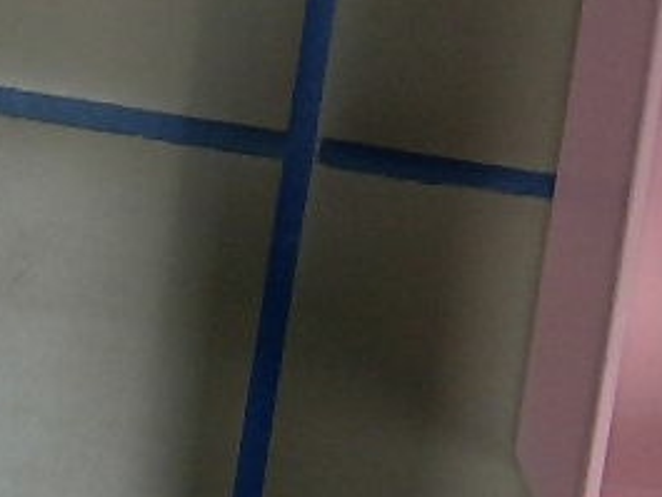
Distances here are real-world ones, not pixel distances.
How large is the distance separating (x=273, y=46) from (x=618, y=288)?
14.9cm

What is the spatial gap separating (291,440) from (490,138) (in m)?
0.127

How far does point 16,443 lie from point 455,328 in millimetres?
159

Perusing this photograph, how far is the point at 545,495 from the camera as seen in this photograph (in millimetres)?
369

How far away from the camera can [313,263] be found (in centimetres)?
40.8

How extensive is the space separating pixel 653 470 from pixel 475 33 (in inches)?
6.57

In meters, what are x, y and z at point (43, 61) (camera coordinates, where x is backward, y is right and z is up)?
(-0.391, -0.099, 0.064)

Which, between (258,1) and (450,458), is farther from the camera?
(450,458)

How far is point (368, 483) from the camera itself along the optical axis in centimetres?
42.0

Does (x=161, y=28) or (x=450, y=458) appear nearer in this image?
(x=161, y=28)

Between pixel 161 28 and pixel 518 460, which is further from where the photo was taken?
pixel 518 460

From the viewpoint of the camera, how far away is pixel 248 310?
0.409 m

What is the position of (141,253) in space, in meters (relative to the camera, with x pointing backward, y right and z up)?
(-0.403, -0.066, -0.002)

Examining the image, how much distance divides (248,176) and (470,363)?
0.103 meters

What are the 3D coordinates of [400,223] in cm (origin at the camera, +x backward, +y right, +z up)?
(-40.9, 2.4, 0.9)

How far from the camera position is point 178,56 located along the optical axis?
395 mm

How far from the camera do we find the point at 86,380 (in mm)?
407

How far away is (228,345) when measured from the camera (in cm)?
41.0

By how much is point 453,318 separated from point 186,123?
11.6 centimetres

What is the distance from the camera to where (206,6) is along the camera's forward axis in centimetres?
39.3

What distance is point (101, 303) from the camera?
1.325 ft
